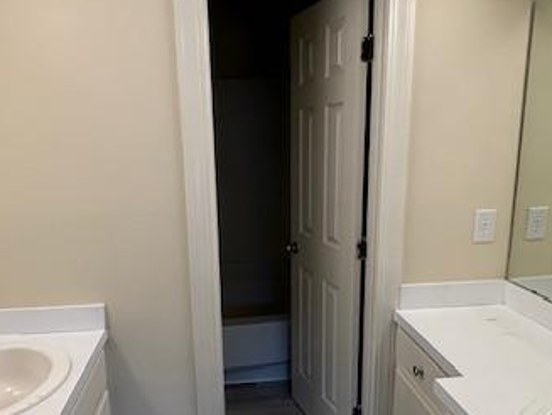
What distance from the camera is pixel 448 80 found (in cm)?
163

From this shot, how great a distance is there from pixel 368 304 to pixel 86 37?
138cm

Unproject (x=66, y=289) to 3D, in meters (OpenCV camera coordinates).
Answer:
(-0.76, 0.30, 1.53)

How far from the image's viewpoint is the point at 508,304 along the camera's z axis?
1.76 m

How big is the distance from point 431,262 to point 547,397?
647 millimetres

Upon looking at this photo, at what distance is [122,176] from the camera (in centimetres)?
150

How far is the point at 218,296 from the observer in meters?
1.61

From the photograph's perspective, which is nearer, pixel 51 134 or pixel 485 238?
pixel 51 134

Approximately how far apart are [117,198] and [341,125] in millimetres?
912

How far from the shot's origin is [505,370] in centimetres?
129

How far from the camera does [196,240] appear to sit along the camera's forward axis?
5.06 feet

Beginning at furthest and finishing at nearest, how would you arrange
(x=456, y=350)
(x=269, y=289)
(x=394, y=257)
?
(x=269, y=289), (x=394, y=257), (x=456, y=350)

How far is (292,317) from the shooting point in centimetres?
250

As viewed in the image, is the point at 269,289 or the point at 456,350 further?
the point at 269,289

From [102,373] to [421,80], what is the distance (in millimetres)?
1524

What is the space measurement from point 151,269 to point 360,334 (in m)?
0.89

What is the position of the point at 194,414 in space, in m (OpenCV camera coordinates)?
(-0.32, 0.82, 1.67)

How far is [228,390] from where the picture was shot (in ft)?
8.59

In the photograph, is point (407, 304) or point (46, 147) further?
point (407, 304)

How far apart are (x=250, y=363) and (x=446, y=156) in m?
1.74

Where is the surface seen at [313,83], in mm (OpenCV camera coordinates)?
(161, -557, 2063)

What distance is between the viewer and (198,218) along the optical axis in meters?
1.53

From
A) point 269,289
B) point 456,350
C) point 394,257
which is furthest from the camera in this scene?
point 269,289
